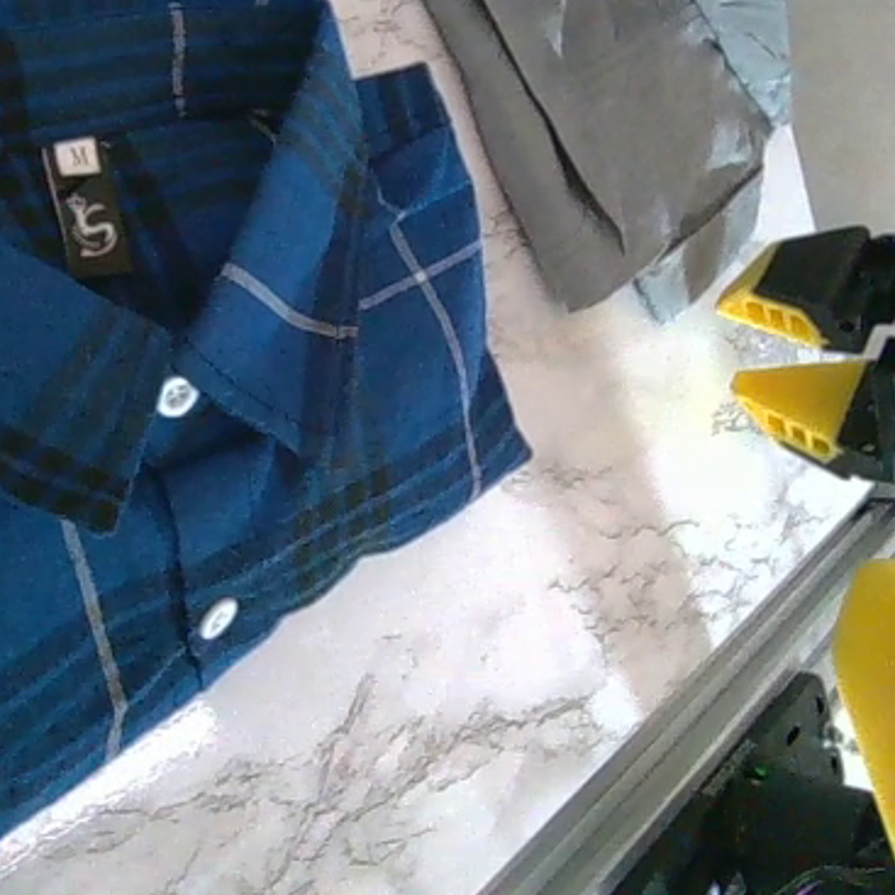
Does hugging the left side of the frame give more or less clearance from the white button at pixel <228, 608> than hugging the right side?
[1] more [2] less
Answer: [2] less
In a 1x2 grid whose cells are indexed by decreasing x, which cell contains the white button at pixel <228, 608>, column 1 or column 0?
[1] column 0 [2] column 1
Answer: [2] column 1
